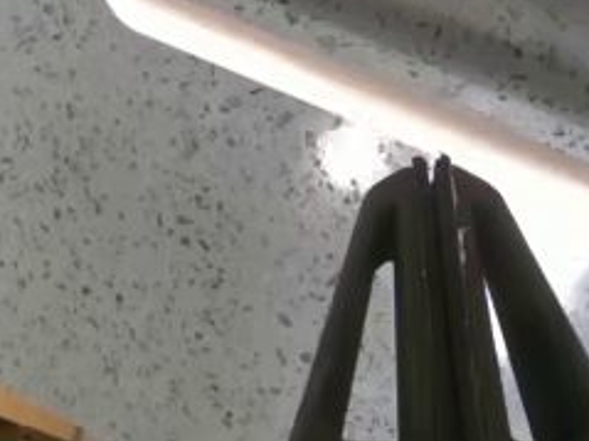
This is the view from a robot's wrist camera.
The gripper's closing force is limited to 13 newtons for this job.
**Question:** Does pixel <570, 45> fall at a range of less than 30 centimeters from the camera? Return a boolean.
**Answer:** true

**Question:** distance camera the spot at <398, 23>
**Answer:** The picture puts the spot at <398, 23> at a depth of 20.9 centimeters.

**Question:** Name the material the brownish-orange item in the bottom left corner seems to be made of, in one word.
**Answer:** Wood

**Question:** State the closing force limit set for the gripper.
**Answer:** The closing force limit is 13 newtons.

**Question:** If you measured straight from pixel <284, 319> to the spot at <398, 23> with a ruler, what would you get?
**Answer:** The vector from pixel <284, 319> to the spot at <398, 23> has a length of 9.7 centimeters.

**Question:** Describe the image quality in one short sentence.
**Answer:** The image is slightly blurry, with bright, overexposed glare on the right.

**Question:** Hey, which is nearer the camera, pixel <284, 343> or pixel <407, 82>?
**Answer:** Out of pixel <284, 343> and pixel <407, 82>, closest to the camera is pixel <407, 82>.

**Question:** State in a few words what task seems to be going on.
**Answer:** Unclear; gripper over a speckled surface

